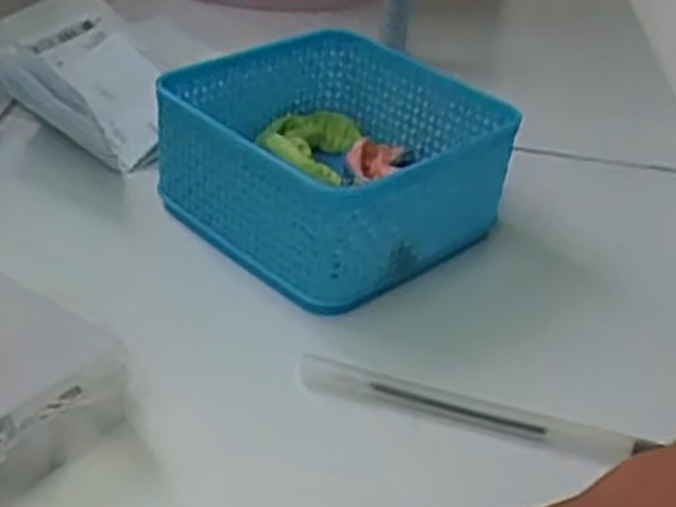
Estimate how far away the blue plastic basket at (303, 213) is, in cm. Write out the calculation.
Opposite edges: (158, 165), (510, 165)
True span: about 17.1 cm
Span in the image = 510 - 158 = 352 px
Focal length: about 970 px
Distance from the camera = focal length * true span / span in the image = 970 * 17.1 / 352 = 47.1 cm
